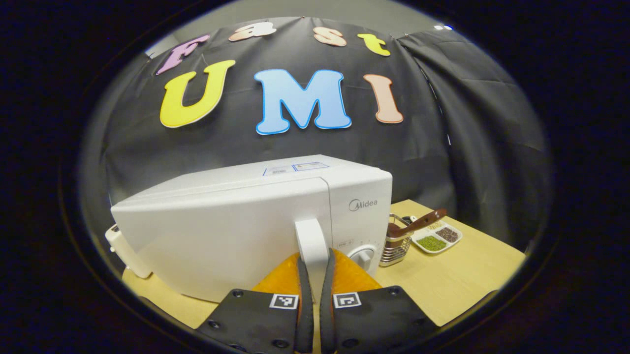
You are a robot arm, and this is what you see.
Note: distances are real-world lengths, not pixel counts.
pixel <257, 199> to pixel <391, 272> straight line = 35.0 centimetres
farthest of pixel <184, 197> and pixel <318, 145> = Pixel <318, 145>
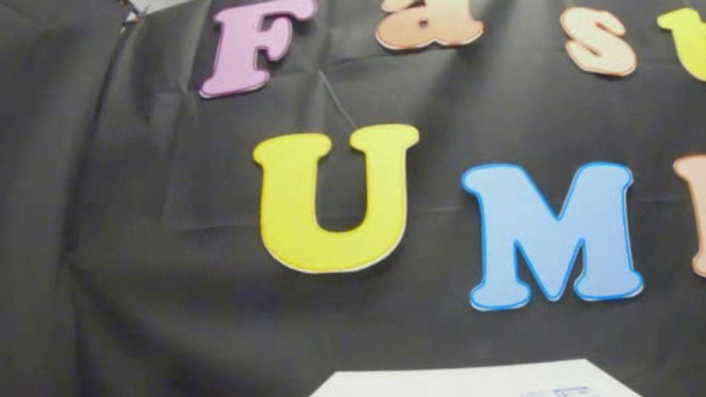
pixel <544, 216> to pixel <117, 325> straight line = 98.5 centimetres
farthest of pixel <320, 83> and pixel <544, 216> = Pixel <320, 83>
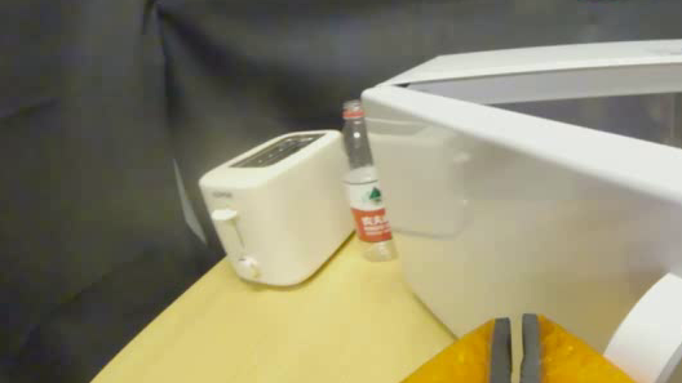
pixel <287, 222> to pixel <495, 12> straight line = 53.4 centimetres
farthest of pixel <506, 252> and pixel <495, 12> = Pixel <495, 12>
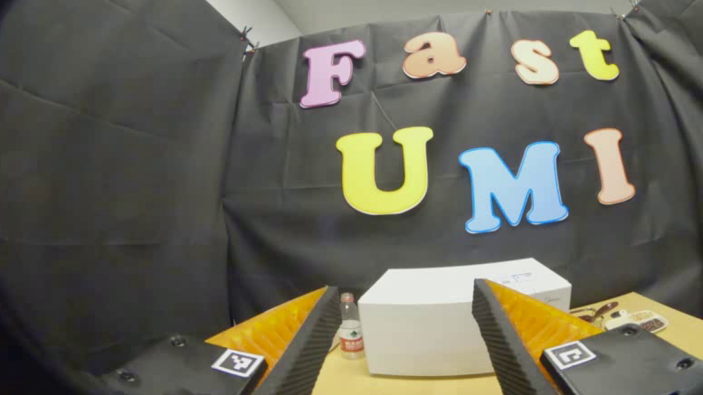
pixel <542, 125> to pixel <298, 97> straight line = 102.7 centimetres
farthest of pixel <595, 337> and pixel <357, 151> = Pixel <357, 151>
